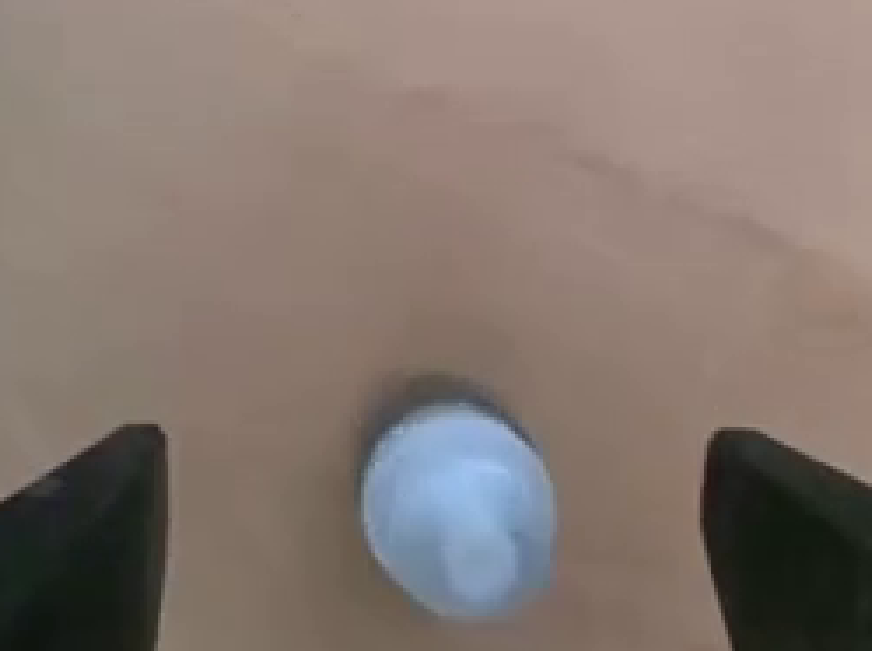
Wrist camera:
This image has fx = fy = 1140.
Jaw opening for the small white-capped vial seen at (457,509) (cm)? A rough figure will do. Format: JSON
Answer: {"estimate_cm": 2}
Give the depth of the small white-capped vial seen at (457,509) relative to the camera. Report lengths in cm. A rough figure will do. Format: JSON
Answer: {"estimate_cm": 11}
